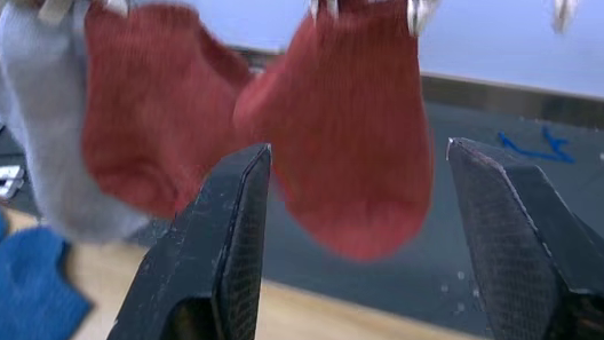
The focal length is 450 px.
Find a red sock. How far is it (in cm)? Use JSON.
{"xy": [165, 84], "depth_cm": 23.5}
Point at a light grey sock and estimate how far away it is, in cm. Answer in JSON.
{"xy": [42, 69], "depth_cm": 22.1}
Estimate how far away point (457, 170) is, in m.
0.099
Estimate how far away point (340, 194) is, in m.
0.263
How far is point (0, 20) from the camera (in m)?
0.209
